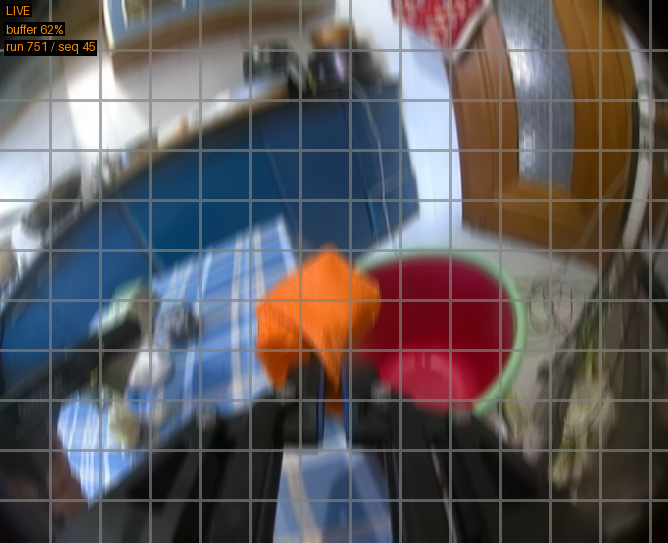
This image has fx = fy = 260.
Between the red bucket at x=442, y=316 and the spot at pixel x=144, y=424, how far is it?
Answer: 443 millimetres
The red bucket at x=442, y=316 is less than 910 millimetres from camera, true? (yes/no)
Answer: yes
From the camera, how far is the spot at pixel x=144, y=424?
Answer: 199 millimetres
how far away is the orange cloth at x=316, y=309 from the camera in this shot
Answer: 119 millimetres
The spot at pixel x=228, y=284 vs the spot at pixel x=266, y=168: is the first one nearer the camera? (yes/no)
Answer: yes
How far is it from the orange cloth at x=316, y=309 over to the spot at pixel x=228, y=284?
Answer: 282 millimetres
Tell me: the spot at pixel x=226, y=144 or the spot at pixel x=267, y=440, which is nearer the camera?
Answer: the spot at pixel x=267, y=440
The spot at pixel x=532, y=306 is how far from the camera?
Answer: 749 millimetres
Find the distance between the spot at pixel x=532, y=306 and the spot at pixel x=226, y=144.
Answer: 1189 millimetres
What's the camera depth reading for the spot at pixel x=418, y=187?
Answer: 1327 millimetres
